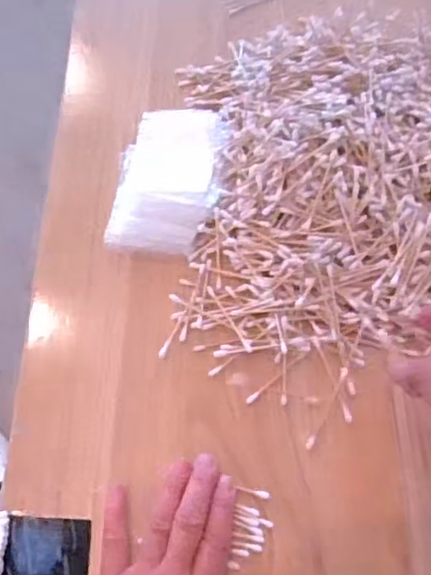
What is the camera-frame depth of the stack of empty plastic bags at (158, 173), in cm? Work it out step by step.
Edge pixels: (188, 109), (154, 254)
Real size parallel to the image plane ≈ 13.7 cm
Size in pixels = √((188 - 154)² + (254 - 109)²) = 149 px
Focal length ≈ 610 px
Distance from the camera = focal length · real size / size in pixels = 610 · 13.7 / 149 = 56.1 cm
